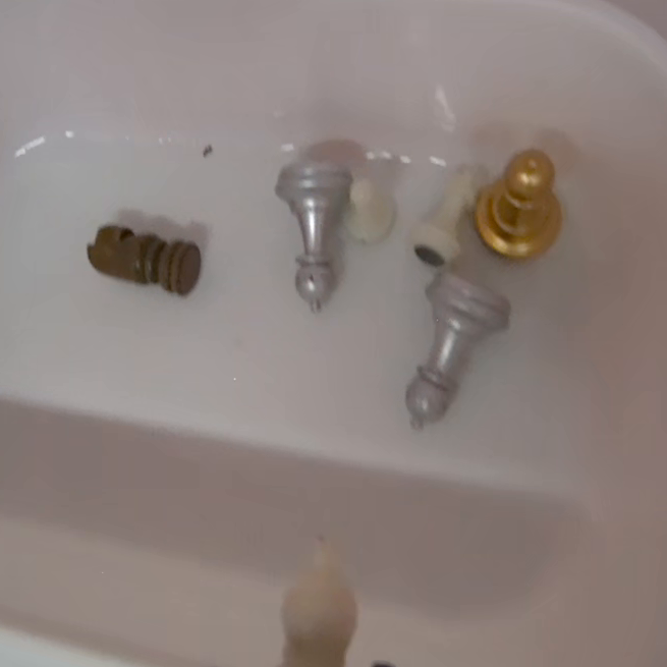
- If you push the gold pawn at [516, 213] toward the centre of the photo, on which side of it are you, right or left? Return JSON.
- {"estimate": "right"}
- If someone accidentally deleted half the image and the gold pawn vanished, which half went, right or left? Return JSON.
- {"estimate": "right"}
